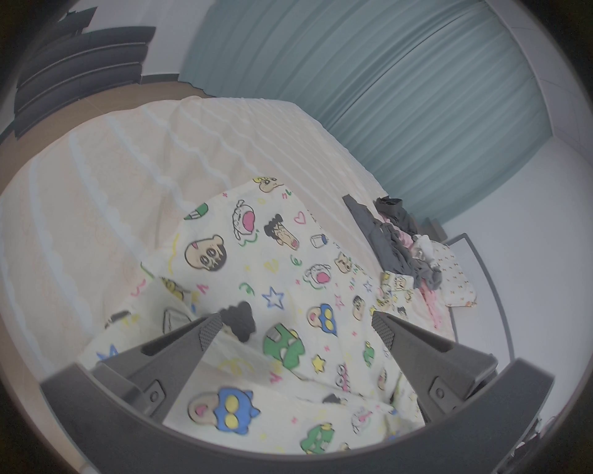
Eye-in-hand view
The scene depth at the point at (194, 210) is 16.3 centimetres.
The range from the camera to the point at (187, 156) is 19.8 centimetres.
The depth of the point at (307, 356) is 15.3 centimetres.
